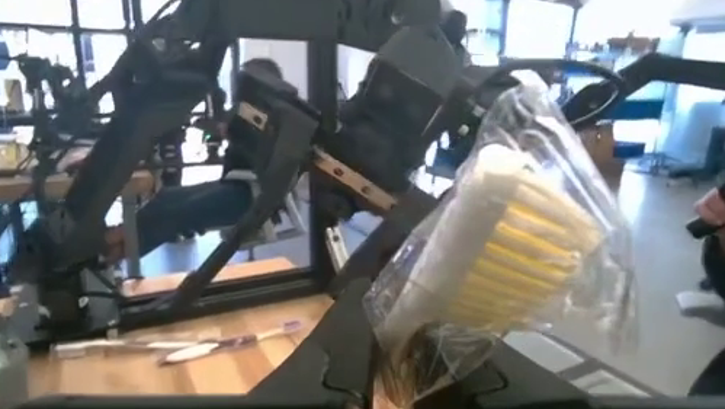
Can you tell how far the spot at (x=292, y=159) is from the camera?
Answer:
Depth: 27.9 centimetres.
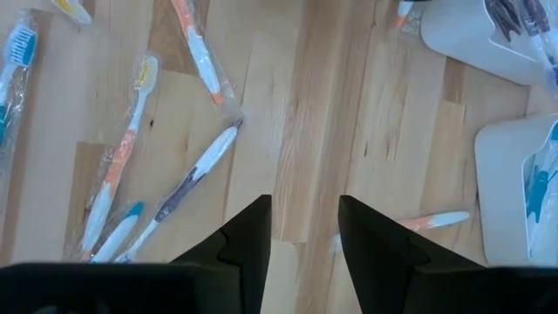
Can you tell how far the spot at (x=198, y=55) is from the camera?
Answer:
Depth: 25.1 centimetres.
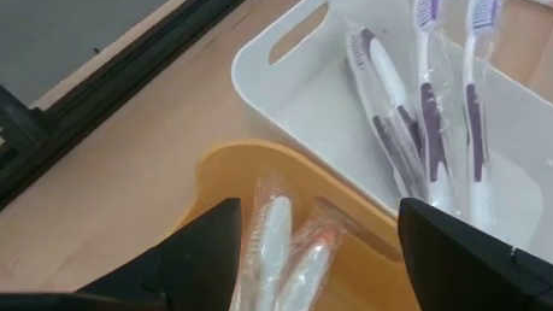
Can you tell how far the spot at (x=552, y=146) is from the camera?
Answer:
Depth: 23.5 centimetres.
